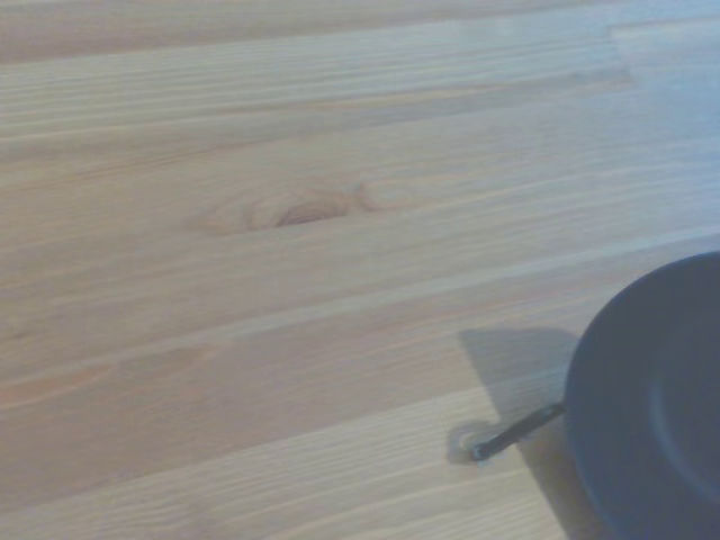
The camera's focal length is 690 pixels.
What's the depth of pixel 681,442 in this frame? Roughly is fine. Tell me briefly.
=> Along the camera's viewing axis, pixel 681,442 is 11 inches out.
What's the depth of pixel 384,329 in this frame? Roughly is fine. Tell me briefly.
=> Along the camera's viewing axis, pixel 384,329 is 12 inches out.
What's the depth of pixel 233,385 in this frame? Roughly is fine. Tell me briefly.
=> Along the camera's viewing axis, pixel 233,385 is 11 inches out.
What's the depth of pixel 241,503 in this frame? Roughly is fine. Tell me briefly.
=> Along the camera's viewing axis, pixel 241,503 is 10 inches out.
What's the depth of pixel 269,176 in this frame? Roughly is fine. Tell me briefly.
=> Along the camera's viewing axis, pixel 269,176 is 13 inches out.
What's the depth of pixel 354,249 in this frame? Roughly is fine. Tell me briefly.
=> Along the camera's viewing axis, pixel 354,249 is 12 inches out.
